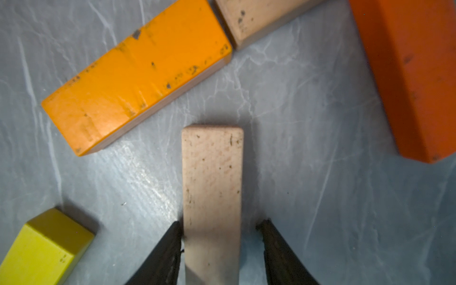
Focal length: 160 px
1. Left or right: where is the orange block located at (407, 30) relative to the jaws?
right
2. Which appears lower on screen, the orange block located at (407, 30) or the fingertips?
the fingertips
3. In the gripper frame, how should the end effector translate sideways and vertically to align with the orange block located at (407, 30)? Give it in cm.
7.8 right and 9.6 up
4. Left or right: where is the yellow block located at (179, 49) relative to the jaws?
left
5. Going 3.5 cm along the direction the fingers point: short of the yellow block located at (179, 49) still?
no
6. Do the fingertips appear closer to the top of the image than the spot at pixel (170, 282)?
yes
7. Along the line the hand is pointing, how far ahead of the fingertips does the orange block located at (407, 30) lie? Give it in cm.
1.8
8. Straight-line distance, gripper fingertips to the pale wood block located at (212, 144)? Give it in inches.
2.1
